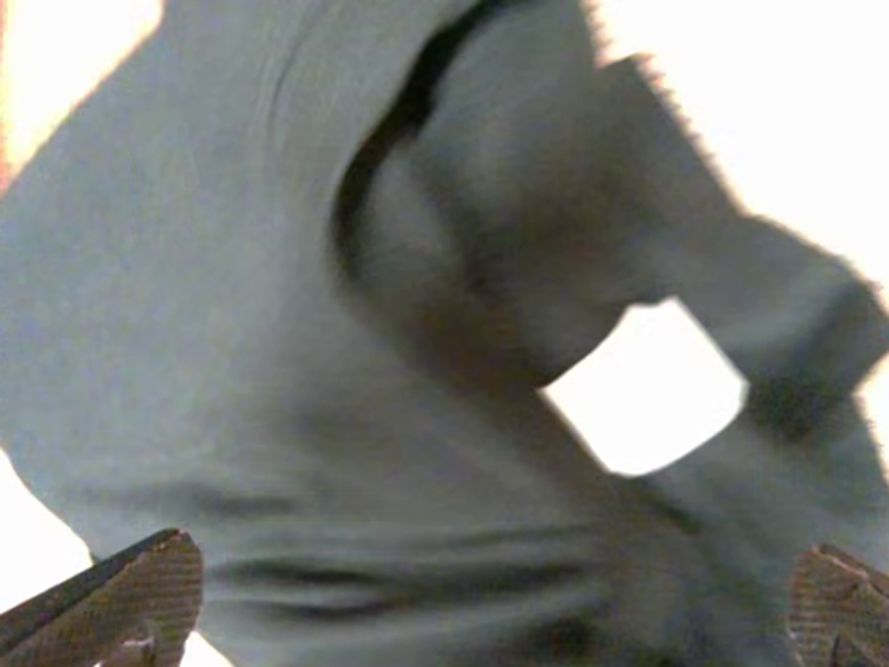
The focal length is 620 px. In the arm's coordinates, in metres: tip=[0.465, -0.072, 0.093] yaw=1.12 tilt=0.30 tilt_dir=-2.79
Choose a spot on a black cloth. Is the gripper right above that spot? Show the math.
Black cloth: at (355, 207)
Going straight down, the gripper lands at: (567, 383)
Offset right in the picture ≈ -0.062 m
Offset up in the picture ≈ 0.050 m
Picture right, in the arm's axes = (cos(yaw), sin(yaw)) = (cos(1.12), sin(1.12)) = (0.436, 0.900)
Picture up, in the arm's axes = (-sin(yaw), cos(yaw)) = (-0.900, 0.436)
Move = offset right × picture right + offset up × picture up = -0.062 × (0.436, 0.900) + 0.050 × (-0.900, 0.436) = (-0.072, -0.034) m
Target = tip + move = (0.465, -0.072) + (-0.072, -0.034) = (0.393, -0.106) m
Length of the move = √((-0.072)² + (-0.034)²) = 0.080 m
Lined up (within 0.02 m)? 0.080 ≥ 0.02, so no
